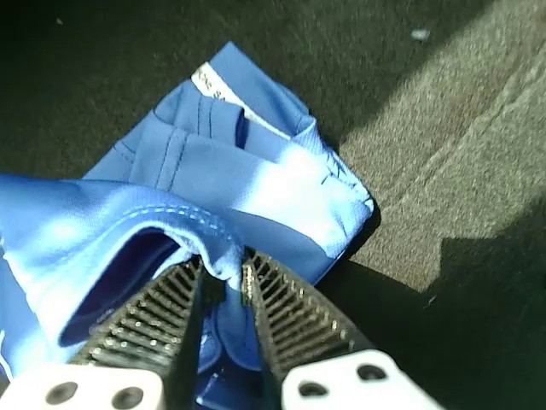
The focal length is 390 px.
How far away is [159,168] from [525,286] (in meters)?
0.178

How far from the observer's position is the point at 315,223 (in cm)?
16.9

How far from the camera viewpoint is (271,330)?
93 millimetres

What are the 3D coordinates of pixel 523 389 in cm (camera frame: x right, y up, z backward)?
(12.3, -9.0, -18.3)

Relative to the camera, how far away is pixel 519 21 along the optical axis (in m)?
0.183

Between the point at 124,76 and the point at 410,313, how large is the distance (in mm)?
180

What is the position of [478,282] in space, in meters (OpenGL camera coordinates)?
(0.101, -0.039, -0.184)

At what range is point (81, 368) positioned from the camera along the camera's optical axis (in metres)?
0.075

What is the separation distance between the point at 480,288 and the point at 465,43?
11.6cm

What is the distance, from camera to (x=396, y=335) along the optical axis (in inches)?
7.30

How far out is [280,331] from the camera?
0.304 ft

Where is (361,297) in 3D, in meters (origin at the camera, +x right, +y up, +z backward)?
(0.047, -0.047, -0.186)

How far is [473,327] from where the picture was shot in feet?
0.604

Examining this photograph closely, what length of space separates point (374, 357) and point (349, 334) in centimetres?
1.0

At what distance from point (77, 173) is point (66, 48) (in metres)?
0.063

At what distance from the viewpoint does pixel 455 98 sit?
18.5 cm

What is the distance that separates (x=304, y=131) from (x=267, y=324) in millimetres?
104

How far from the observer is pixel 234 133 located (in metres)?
0.172
